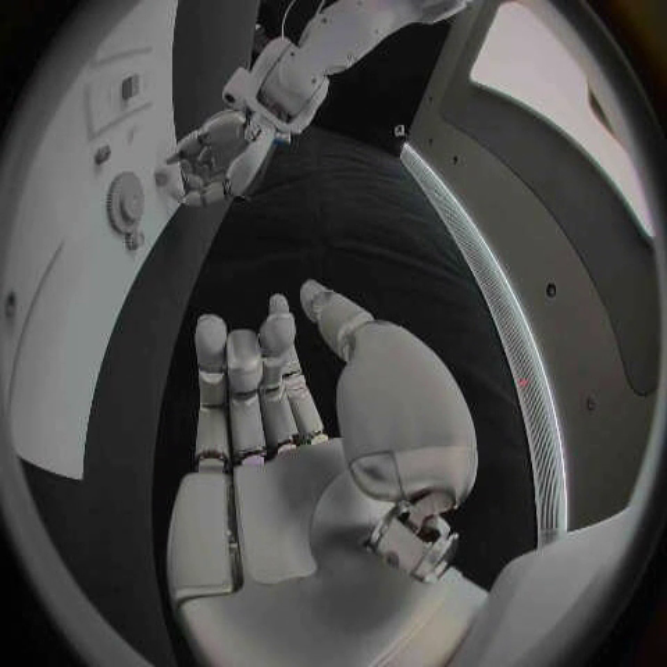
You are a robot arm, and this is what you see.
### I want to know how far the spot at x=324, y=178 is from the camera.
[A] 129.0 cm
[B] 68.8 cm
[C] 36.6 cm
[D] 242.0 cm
[A] 129.0 cm

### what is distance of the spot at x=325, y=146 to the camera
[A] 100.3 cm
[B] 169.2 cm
[B] 169.2 cm

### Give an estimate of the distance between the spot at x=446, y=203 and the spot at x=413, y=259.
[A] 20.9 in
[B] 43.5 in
[B] 43.5 in

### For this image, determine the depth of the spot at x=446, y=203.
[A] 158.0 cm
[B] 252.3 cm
[A] 158.0 cm

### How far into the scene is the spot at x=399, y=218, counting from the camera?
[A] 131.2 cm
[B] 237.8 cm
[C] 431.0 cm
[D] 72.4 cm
[A] 131.2 cm

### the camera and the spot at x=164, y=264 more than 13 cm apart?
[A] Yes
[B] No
[A] Yes

